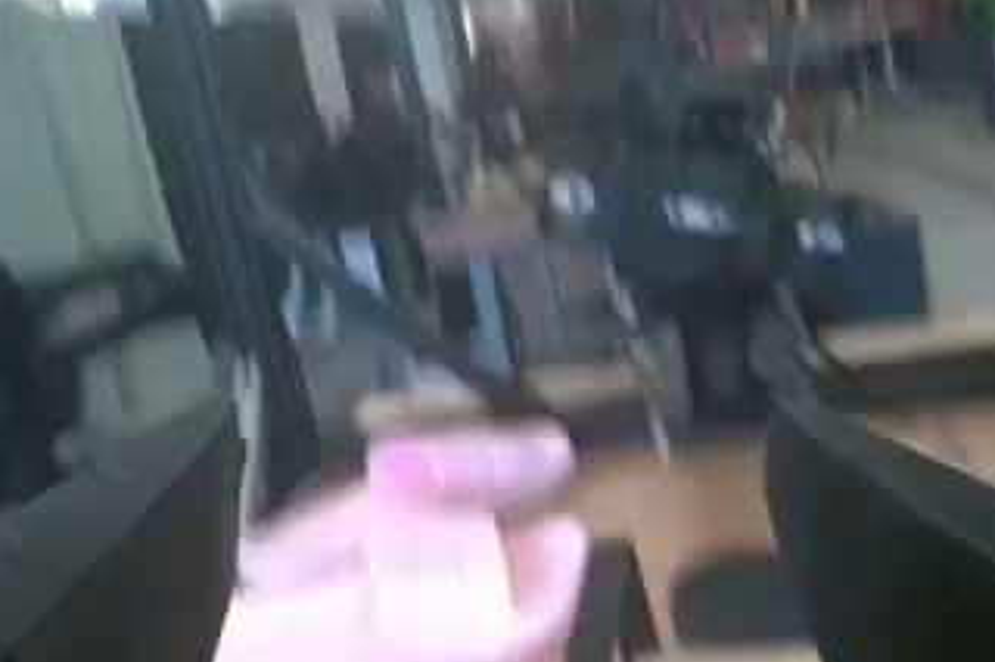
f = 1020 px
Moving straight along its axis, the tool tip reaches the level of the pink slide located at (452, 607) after 33.8 centimetres.
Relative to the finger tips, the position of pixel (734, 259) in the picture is higher.
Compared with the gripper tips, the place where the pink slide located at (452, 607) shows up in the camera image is lower.
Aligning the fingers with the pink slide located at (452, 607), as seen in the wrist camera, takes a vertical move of 27.9 centimetres down.
